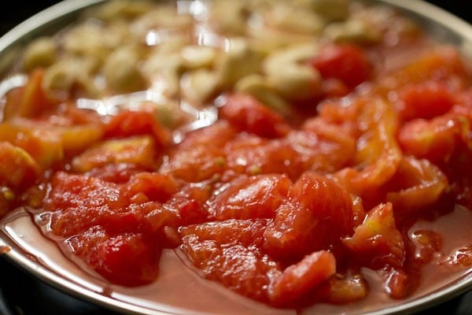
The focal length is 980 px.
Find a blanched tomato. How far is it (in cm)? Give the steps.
Position in the image: (343, 64)
Endpoints: (311, 58), (371, 70)
Span in the image = sqrt((371 - 311)**2 + (70 - 58)**2) = 61 px
Physical span ~ 2.8 cm
Distance = focal length * physical span / span in the image = 980 * 2.8 / 61 = 45.0 cm
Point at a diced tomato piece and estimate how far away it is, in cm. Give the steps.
Position in the image: (233, 265)
Endpoints: (182, 244), (270, 282)
Span in the image = sqrt((270 - 182)**2 + (282 - 244)**2) = 96 px
Physical span ~ 3.3 cm
Distance = focal length * physical span / span in the image = 980 * 3.3 / 96 = 33.7 cm
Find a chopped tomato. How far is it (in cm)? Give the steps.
Position in the image: (251, 198)
Endpoints: (209, 210), (290, 185)
Span in the image = sqrt((290 - 209)**2 + (210 - 185)**2) = 85 px
Physical span ~ 3.1 cm
Distance = focal length * physical span / span in the image = 980 * 3.1 / 85 = 35.7 cm
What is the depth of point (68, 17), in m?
0.483
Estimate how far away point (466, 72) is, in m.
0.459
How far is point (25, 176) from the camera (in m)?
0.372
